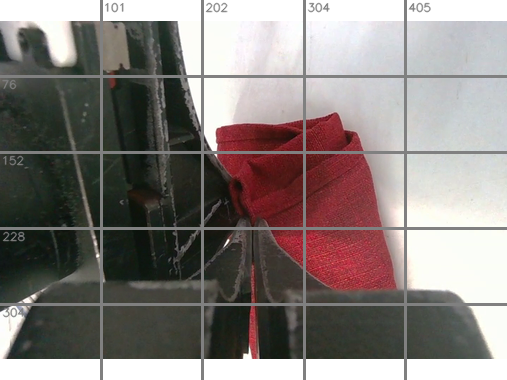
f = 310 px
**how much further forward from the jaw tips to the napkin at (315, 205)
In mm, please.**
Approximately 6 millimetres.

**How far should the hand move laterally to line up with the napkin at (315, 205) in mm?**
Something like 30 millimetres right.

